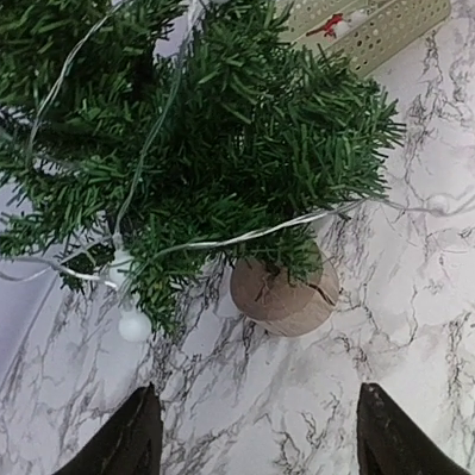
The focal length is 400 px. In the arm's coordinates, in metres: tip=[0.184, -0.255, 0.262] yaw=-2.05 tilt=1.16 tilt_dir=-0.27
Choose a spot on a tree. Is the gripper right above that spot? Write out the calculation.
Tree: pixel (272, 136)
Going straight down, the gripper lands at: (401, 438)
Error right in the image ≈ -0.009 m
Error up in the image ≈ 0.144 m
Image right, in the arm's axes = (cos(yaw), sin(yaw)) = (cos(-2.05), sin(-2.05)) = (-0.461, -0.887)
Image up, in the arm's axes = (-sin(yaw), cos(yaw)) = (0.887, -0.461)
Move = error right · image right + error up · image up = -0.009 · (-0.461, -0.887) + 0.144 · (0.887, -0.461) = (0.132, -0.058) m
New position = tip + move = (0.184, -0.255) + (0.132, -0.058) = (0.316, -0.313) m
Length of the move = √(0.132² + (-0.058)²) = 0.144 m
Lined up (within 0.02 m)? 0.144 ≥ 0.02, so no
